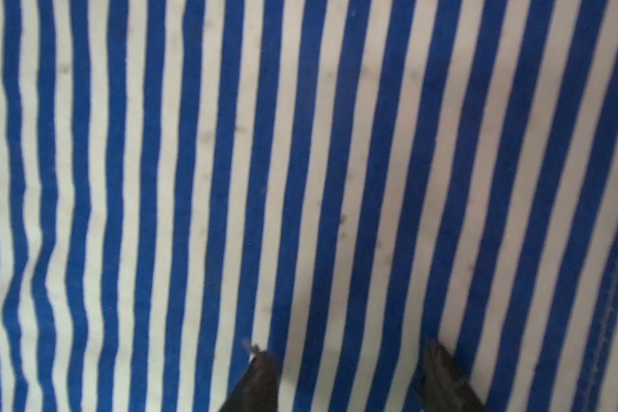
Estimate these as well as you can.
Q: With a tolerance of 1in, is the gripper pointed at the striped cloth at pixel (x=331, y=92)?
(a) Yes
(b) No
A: (b)
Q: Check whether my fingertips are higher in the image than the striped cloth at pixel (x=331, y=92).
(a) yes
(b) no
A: (b)
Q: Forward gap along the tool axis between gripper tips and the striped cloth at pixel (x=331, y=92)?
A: 2.2cm.
